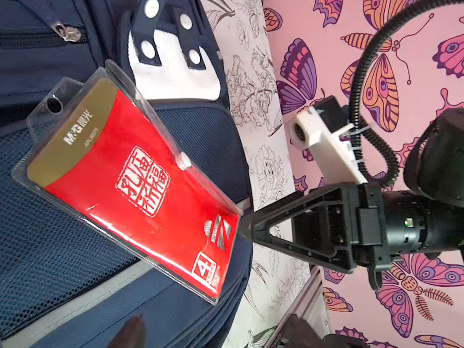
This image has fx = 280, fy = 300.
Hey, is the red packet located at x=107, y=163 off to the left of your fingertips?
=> yes
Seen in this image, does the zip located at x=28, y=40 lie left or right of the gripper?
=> left
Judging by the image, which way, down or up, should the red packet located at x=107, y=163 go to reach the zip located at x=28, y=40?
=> up
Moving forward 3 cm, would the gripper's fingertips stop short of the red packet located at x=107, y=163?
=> yes
